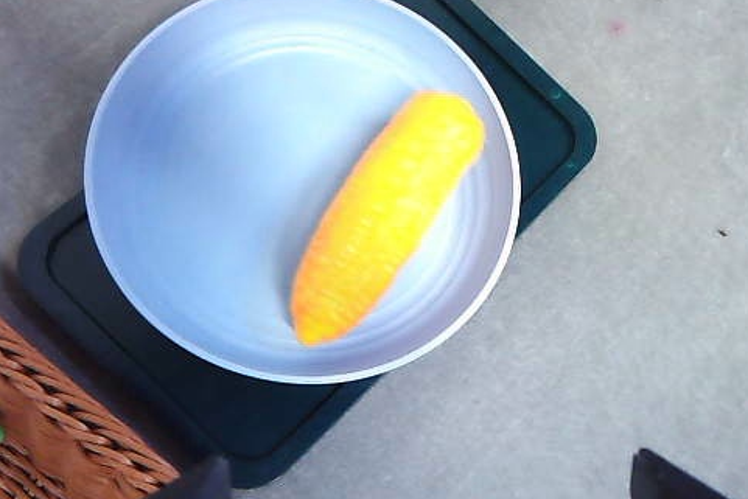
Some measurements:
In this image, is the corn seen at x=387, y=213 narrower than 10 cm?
Yep.

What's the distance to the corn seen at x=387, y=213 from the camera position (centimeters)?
Around 31.6 cm.

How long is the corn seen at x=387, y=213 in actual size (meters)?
It's about 0.138 m long.

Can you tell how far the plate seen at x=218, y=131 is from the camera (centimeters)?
About 36.1 cm.

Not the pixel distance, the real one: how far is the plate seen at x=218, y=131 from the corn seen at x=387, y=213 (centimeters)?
Somewhere around 11.0 cm.

